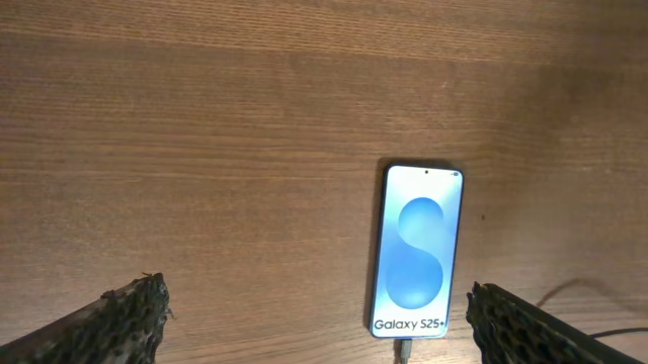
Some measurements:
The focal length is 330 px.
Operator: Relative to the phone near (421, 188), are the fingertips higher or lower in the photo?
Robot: lower
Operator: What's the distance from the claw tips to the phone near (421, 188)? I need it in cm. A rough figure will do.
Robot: 22 centimetres
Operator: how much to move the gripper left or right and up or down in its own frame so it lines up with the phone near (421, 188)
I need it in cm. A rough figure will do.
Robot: right by 9 centimetres / down by 6 centimetres
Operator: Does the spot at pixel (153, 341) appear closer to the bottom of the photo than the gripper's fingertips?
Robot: yes
